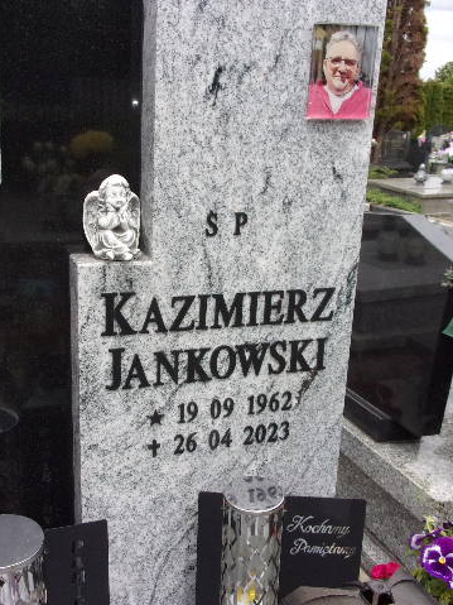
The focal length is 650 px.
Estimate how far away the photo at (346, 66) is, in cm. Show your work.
Opposite edges: (341, 24), (341, 120)
Physical size ≈ 12.3 cm
Size in the image = 120 − 24 = 96 px
Distance from the camera = focal length × physical size / size in the image = 650 × 12.3 / 96 = 83.3 cm
